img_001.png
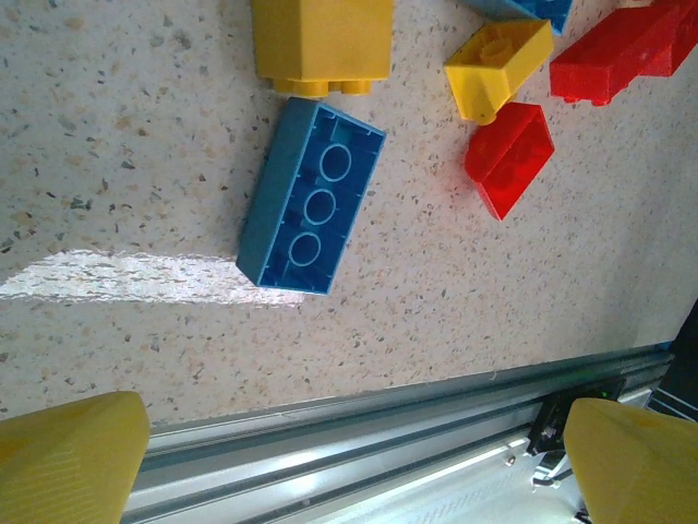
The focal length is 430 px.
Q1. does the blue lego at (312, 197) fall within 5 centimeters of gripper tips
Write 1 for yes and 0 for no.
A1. 0

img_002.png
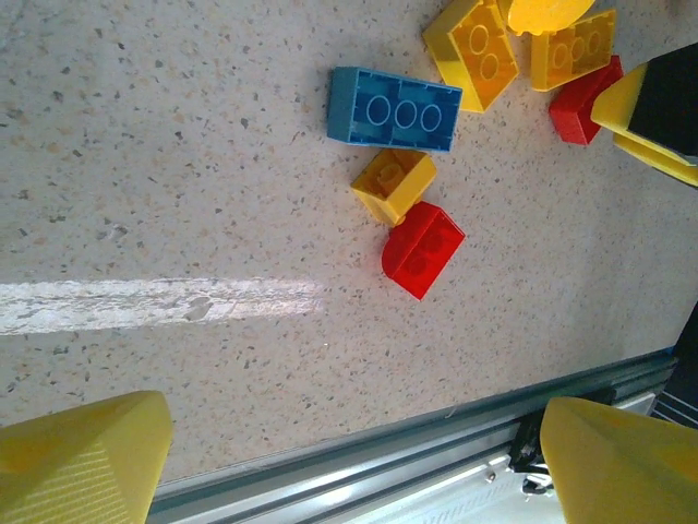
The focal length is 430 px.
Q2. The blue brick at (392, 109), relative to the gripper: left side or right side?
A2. right

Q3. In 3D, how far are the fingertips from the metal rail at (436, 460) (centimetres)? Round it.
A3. 33

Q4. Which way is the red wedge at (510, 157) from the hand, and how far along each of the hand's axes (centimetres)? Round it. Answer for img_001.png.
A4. 7 right / 2 up / 14 forward

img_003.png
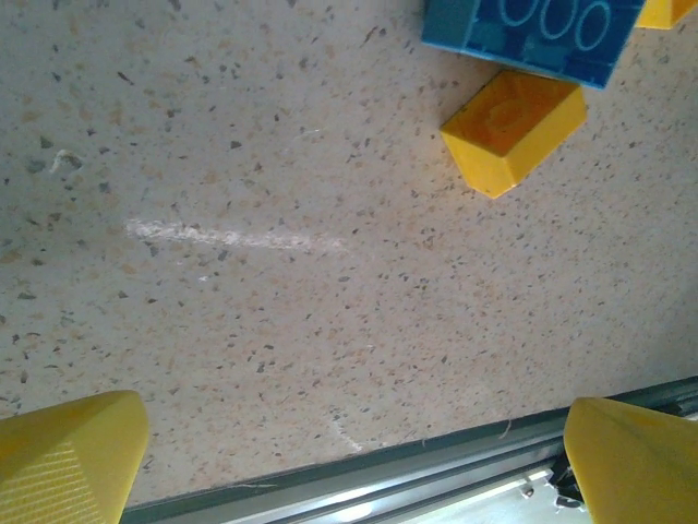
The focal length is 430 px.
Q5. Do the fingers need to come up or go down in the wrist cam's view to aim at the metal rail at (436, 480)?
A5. down

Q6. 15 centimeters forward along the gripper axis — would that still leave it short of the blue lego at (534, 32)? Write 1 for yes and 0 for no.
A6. 0

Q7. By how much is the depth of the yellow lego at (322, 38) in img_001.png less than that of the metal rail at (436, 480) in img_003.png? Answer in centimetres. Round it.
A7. 18

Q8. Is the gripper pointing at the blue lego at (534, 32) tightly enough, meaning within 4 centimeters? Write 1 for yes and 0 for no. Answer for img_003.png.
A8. 0

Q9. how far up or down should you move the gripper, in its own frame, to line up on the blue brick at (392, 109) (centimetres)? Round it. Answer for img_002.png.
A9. 5 up

